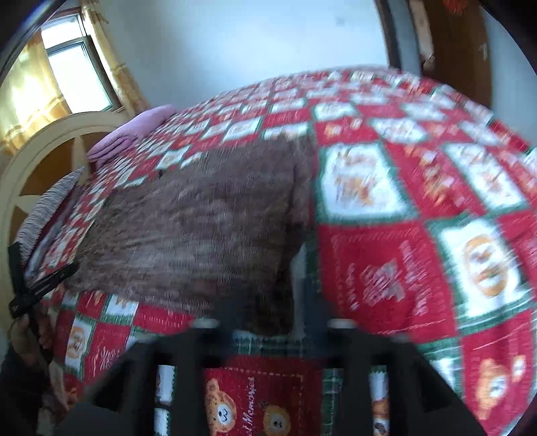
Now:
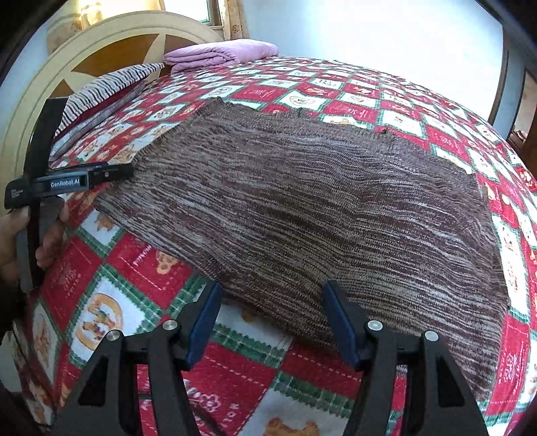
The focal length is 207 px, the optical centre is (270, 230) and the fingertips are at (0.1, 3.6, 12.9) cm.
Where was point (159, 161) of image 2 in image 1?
[89, 246]
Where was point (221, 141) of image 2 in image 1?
[116, 219]
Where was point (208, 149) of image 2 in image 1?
[110, 227]
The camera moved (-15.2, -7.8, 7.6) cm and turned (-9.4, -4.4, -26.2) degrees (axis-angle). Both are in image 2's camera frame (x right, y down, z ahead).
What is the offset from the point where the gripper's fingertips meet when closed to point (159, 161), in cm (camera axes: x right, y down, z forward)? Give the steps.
Match in image 1: (89, 246)
Lens distortion: too large to triangulate
Estimated depth ~ 21.2 cm
Right of the camera ~ -13.2 cm
Down from the camera ~ -8.3 cm
From the fingertips = (right, down, depth) - fingertips = (-13.2, -8.3, 21.2) - (0.1, 3.6, 12.9) = (-13.3, -11.9, 8.3) cm
Between the fingers? no
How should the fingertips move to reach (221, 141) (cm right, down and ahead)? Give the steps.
Match in image 1: (116, 219)
Lens distortion: too large to triangulate
Estimated depth ~ 22.9 cm
Right of the camera ~ -5.9 cm
Down from the camera ~ -10.8 cm
From the fingertips = (right, down, depth) - fingertips = (-5.9, -10.8, 22.9) - (0.1, 3.6, 12.9) = (-6.0, -14.4, 10.0) cm
Between the fingers? no
